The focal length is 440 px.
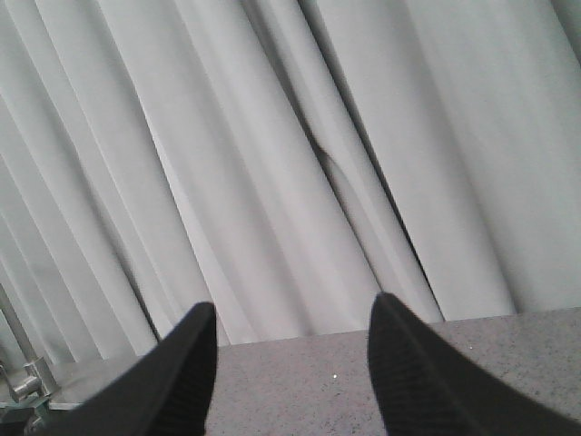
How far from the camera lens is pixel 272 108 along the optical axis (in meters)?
0.68

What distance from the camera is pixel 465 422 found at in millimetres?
61

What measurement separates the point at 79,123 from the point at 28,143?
164mm

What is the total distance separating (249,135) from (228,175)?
82 mm

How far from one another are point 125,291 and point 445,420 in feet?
3.48

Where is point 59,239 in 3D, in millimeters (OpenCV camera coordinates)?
(-563, 74, 1076)

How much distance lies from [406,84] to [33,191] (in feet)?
2.99

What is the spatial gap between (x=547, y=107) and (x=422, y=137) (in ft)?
0.46

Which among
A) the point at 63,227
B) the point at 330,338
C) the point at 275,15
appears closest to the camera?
the point at 275,15

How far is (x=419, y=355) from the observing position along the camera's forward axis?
8.2 centimetres

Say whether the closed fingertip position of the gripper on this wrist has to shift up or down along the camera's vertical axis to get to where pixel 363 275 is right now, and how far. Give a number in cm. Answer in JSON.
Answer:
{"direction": "down", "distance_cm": 7.2}

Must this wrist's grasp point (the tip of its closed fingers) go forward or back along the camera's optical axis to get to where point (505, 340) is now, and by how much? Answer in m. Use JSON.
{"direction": "forward", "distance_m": 0.419}

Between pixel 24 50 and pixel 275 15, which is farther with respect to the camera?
pixel 24 50

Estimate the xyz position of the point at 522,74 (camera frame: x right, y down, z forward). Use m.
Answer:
(0.254, -0.150, 0.499)

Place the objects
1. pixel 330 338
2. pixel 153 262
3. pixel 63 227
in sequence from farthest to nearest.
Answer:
pixel 63 227 → pixel 153 262 → pixel 330 338

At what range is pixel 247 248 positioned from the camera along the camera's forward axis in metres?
0.79

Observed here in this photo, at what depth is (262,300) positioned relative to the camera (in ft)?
2.65

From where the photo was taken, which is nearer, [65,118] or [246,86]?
[246,86]

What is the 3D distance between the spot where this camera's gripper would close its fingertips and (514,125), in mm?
504

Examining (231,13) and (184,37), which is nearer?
(231,13)

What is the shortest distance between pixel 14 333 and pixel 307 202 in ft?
2.57

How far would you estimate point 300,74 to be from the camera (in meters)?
0.65

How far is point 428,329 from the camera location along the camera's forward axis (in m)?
0.09

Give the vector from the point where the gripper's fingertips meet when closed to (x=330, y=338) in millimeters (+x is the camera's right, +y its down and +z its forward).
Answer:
(61, 183, 619)

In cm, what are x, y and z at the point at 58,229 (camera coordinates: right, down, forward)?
(-56.0, 4.9, 106.7)

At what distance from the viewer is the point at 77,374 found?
44.08 inches

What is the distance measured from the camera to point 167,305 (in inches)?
37.82
